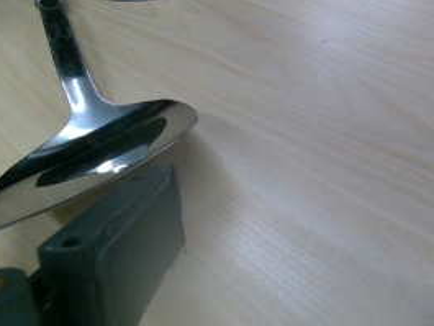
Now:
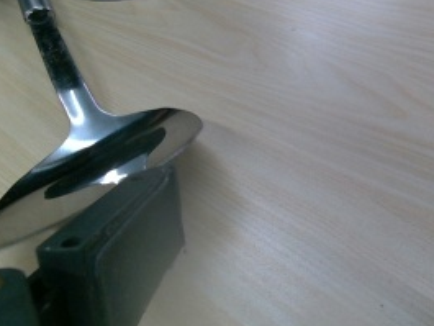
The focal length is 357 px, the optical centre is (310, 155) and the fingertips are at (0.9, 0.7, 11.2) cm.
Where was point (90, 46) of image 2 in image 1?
[106, 51]
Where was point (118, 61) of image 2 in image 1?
[135, 69]
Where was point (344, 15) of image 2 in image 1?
[374, 24]
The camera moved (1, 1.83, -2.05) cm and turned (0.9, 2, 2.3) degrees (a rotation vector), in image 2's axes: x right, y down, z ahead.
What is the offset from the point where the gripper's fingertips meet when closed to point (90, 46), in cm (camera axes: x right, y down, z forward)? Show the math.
Match in image 1: (106, 51)
Lens distortion: small
Without the rotation = (106, 51) rotated by (-0.9, -2, -2.3) degrees = (86, 64)
Disparity in y = 64 - 46 = 18 px
Pixels from centre = 64 - 155 = -91 px
Depth = (focal length × move down - pixels from centre × move ahead) / disparity = (357 × 1.83 - (-91) × (-2.05)) / 18 = (653.31 - 186.55) / 18 = 466.76 / 18 = 25.9 cm
Right of the camera ≈ -16.1 cm
Down from the camera ≈ -8.0 cm
From the fingertips = (right, down, depth) - fingertips = (-16.1, -8.0, 25.9) - (0.9, 0.7, 11.2) = (-17.0, -8.7, 14.7) cm
Is that point where the fingertips would close? no
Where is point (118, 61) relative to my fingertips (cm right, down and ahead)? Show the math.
Match in image 1: (135, 69)
Lens distortion: small
Without the rotation = (135, 69) rotated by (-0.9, -2, -2.3) degrees = (117, 81)
Disparity in y = 81 - 61 = 20 px
Pixels from centre = 81 - 155 = -74 px
Depth = (focal length × move down - pixels from centre × move ahead) / disparity = (357 × 1.83 - (-74) × (-2.05)) / 20 = (653.31 - 151.7) / 20 = 501.61 / 20 = 25.1 cm
Right of the camera = (x - centre x) × depth / focal length = (118 - 310) × 25.1 / 357 = -13.5 cm
Down from the camera = (y - centre y) × depth / focal length = (61 - 155) × 25.1 / 357 = -6.6 cm
From the fingertips = (right, down, depth) - fingertips = (-13.5, -6.6, 25.1) - (0.9, 0.7, 11.2) = (-14.4, -7.3, 13.9) cm
Is that point where the fingertips would close? no
